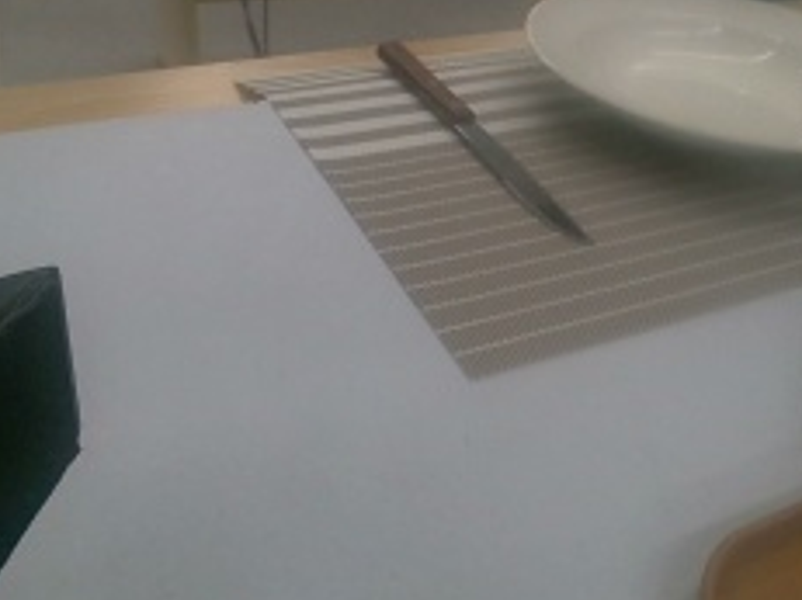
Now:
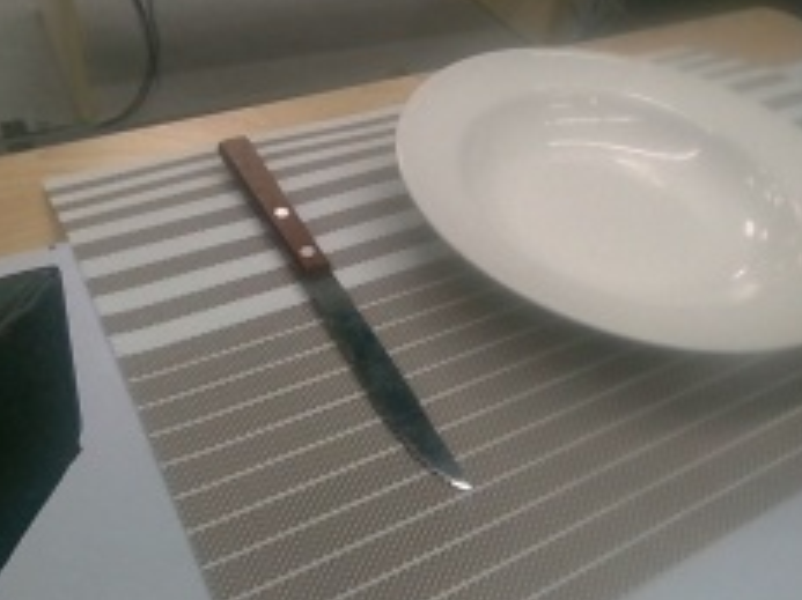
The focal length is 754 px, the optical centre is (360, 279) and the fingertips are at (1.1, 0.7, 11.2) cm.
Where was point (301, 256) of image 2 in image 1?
[453, 109]
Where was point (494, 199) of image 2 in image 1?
[607, 75]
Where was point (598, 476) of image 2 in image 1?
[704, 245]
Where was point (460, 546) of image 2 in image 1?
[595, 272]
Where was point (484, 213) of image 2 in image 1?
[598, 83]
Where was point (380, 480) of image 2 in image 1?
[524, 235]
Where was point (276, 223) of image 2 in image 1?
[429, 91]
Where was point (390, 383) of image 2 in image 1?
[526, 180]
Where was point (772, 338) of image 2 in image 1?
out of view
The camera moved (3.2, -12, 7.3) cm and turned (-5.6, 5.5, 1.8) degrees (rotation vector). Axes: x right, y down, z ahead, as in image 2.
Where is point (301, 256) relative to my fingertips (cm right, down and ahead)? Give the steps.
Same point in image 1: (453, 109)
Lens distortion: small
Corrected for the turn = (453, 109) rotated by (5.6, -5.5, -1.8) degrees = (375, 29)
Shift in y = 29 - 256 = -227 px
Pixels from centre = 29 - 279 = -250 px
Depth = (focal length · move down - pixels from centre · move ahead) / shift = (754 · (-12) - (-250) · 7.3) / (-227) = (-9048 - (-1825)) / (-227) = -7223 / (-227) = 31.8 cm
Right of the camera = (x - centre x) · depth / focal length = (301 - 360) · 31.8 / 754 = -2.5 cm
Down from the camera = (y - centre y) · depth / focal length = (256 - 279) · 31.8 / 754 = -1.0 cm
Offset = (right, down, depth) - fingertips = (-2.5, -1.0, 31.8) - (1.1, 0.7, 11.2) = (-3.6, -1.7, 20.6) cm
Between the fingers? no
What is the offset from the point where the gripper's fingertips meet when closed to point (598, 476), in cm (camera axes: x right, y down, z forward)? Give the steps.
Same point in image 1: (704, 245)
Lens distortion: small
Corrected for the turn = (704, 245) rotated by (5.6, -5.5, -1.8) degrees = (620, 164)
Shift in y = 164 - 476 = -312 px
Pixels from centre = 164 - 279 = -115 px
Depth = (focal length · move down - pixels from centre · move ahead) / shift = (754 · (-12) - (-115) · 7.3) / (-312) = (-9048 - (-839.5)) / (-312) = -8208.5 / (-312) = 26.3 cm
Right of the camera = (x - centre x) · depth / focal length = (598 - 360) · 26.3 / 754 = 8.3 cm
Down from the camera = (y - centre y) · depth / focal length = (476 - 279) · 26.3 / 754 = 6.9 cm
Offset = (right, down, depth) - fingertips = (8.3, 6.9, 26.3) - (1.1, 0.7, 11.2) = (7.2, 6.2, 15.1) cm
Between the fingers? no
